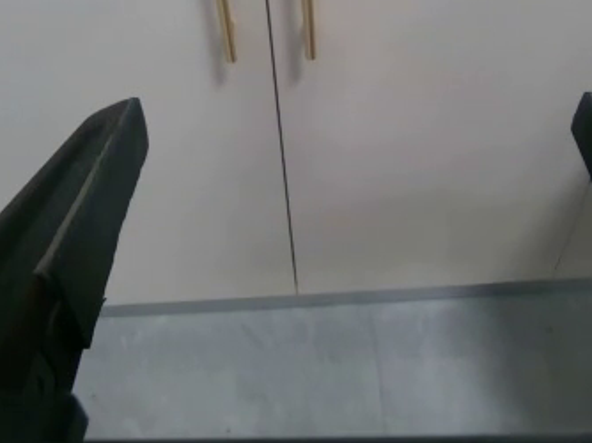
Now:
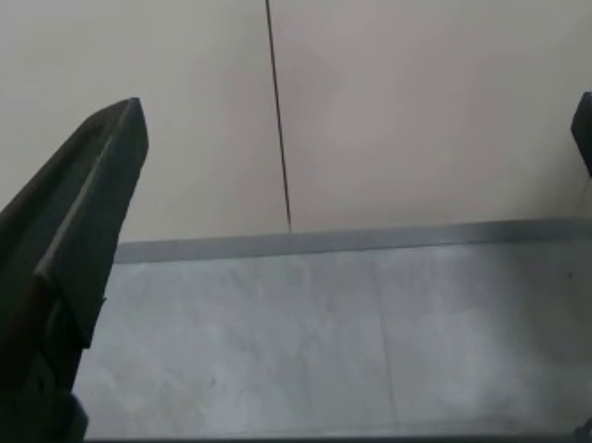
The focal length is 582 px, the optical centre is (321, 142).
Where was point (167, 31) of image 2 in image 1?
[191, 138]
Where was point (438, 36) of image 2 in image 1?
[427, 139]
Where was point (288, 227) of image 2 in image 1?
[295, 291]
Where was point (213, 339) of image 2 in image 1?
[227, 390]
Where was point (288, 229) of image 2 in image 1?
[294, 292]
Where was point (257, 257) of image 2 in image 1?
[266, 311]
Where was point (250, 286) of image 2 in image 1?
[260, 338]
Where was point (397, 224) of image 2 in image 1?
[393, 286]
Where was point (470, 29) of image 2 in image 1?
[455, 133]
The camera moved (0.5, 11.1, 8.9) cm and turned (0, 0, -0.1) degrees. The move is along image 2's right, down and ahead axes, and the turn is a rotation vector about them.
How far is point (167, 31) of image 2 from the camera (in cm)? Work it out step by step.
Match in image 1: (191, 138)
Lens distortion: small
With the camera's turn undone = (191, 138) rotated by (0, 0, 0.1) degrees = (191, 138)
Parallax in y = 138 - 31 = 107 px
Pixels from centre = 138 - 142 = -4 px
Depth = (focal length * move down - pixels from centre * move ahead) / parallax = (582 * 11.1 - (-4) * 8.9) / 107 = (6460.2 - (-35.6)) / 107 = 6495.8 / 107 = 60.7 cm
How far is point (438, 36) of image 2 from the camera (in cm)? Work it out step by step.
Match in image 1: (427, 139)
Lens distortion: small
With the camera's turn undone = (427, 139) rotated by (0, 0, 0.1) degrees = (427, 139)
Parallax in y = 139 - 36 = 103 px
Pixels from centre = 139 - 142 = -3 px
Depth = (focal length * move down - pixels from centre * move ahead) / parallax = (582 * 11.1 - (-3) * 8.9) / 103 = (6460.2 - (-26.7)) / 103 = 6486.9 / 103 = 63.0 cm
